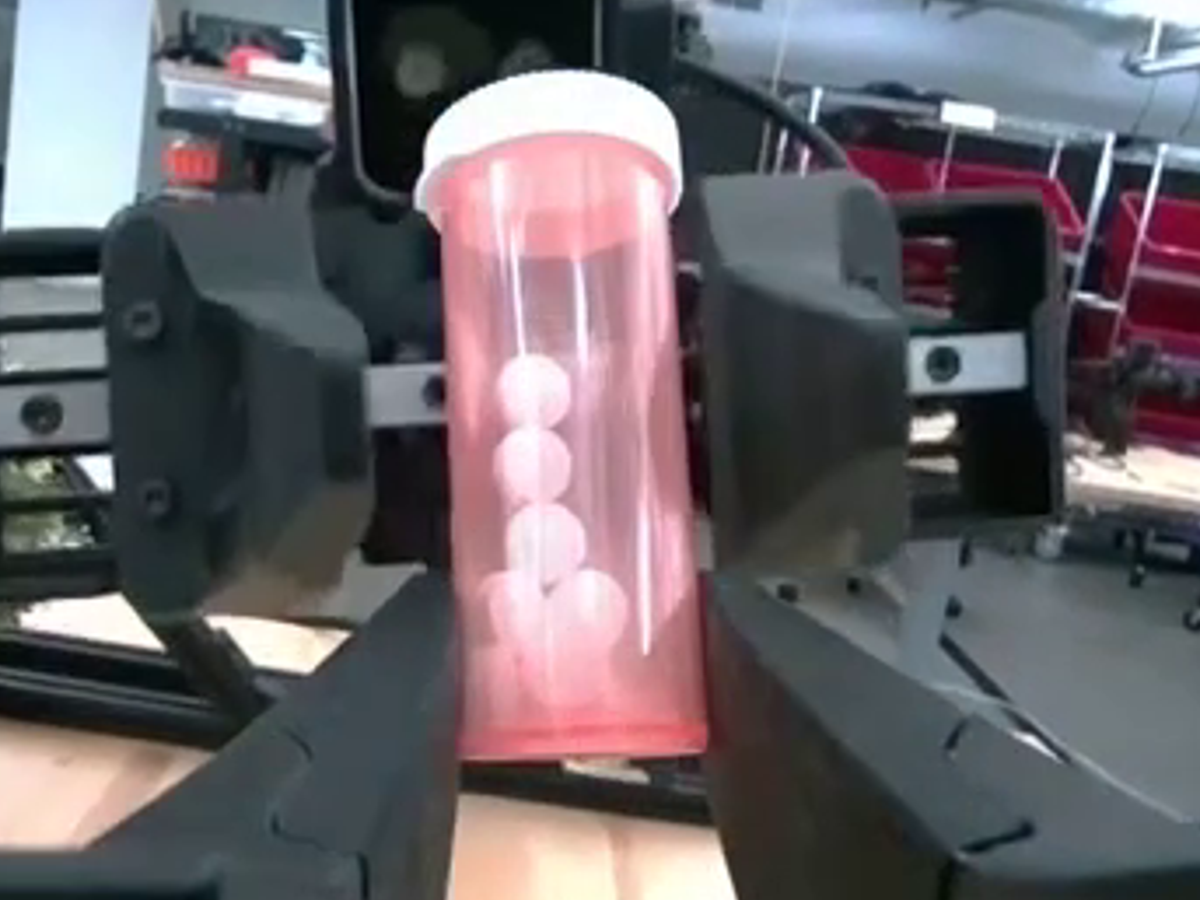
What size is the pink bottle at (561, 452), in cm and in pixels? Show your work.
Physical span: about 6.3 cm
Opposite edges: (544, 76), (575, 754)
Apparent span = sqrt((575 - 544)^2 + (754 - 76)^2) = 679 px
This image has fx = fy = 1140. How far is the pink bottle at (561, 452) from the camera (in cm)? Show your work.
Distance = focal length * physical span / apparent span = 1140 * 6.3 / 679 = 10.6 cm
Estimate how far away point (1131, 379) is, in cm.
280.5
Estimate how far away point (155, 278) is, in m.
0.156
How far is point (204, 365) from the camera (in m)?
0.153
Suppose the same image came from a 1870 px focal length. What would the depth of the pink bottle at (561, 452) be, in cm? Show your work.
Distance = focal length * physical span / apparent span = 1870 * 6.3 / 679 = 17.4 cm
